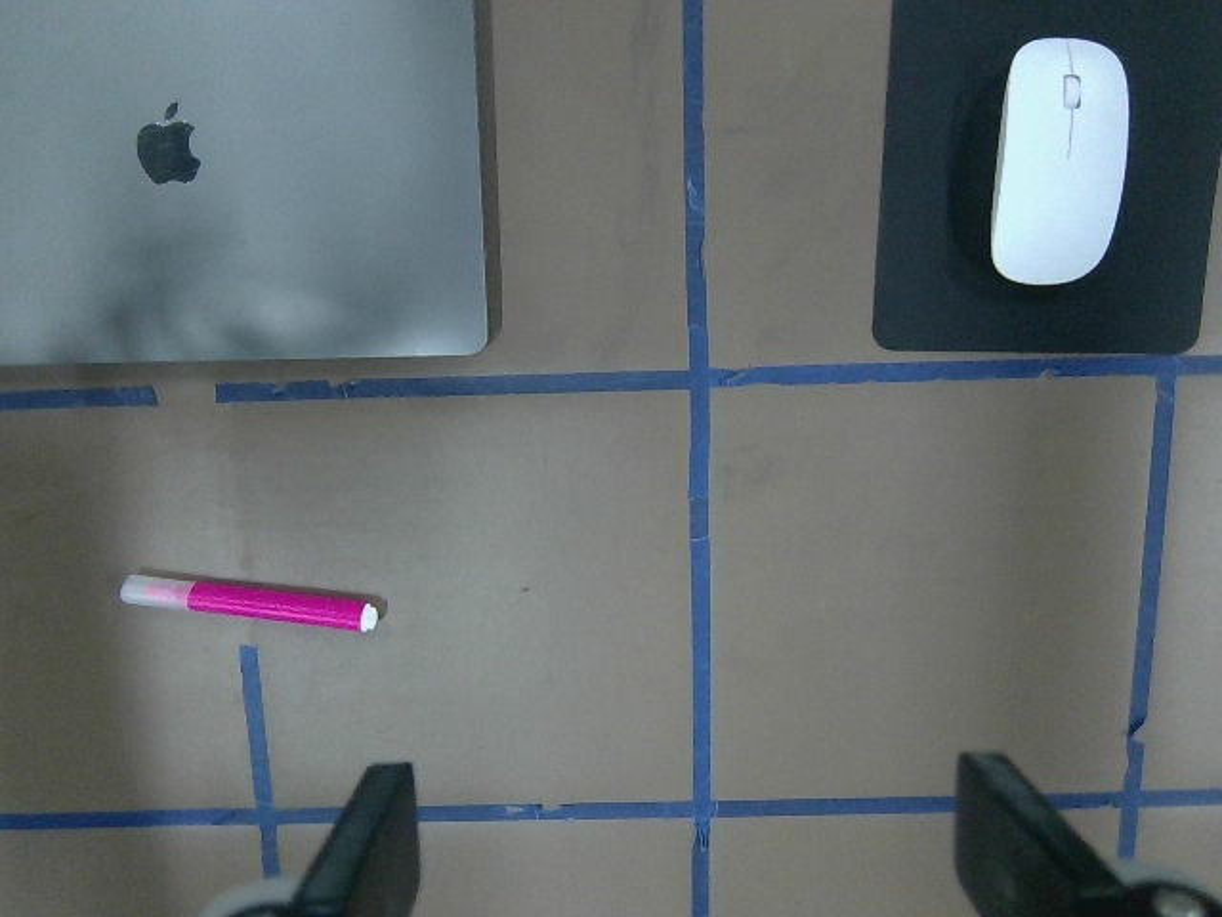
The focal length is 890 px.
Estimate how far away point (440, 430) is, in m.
0.46
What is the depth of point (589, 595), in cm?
47.7
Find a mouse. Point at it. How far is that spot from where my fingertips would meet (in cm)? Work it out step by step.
Where the fingertips would meet: pixel (680, 778), depth ≈ 16.0 cm
Mouse: pixel (1062, 142), depth ≈ 41.4 cm
Forward = object depth − fingertip depth = 41.4 − 16.0 = 25.4 cm
Right of the fingertips ≈ 19.7 cm
Down from the fingertips ≈ -20.5 cm
Distance = √(forward² + right² + down²) = √(25.4² + 19.7² + (-20.5)²) = 38.1 cm
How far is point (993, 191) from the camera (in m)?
0.43
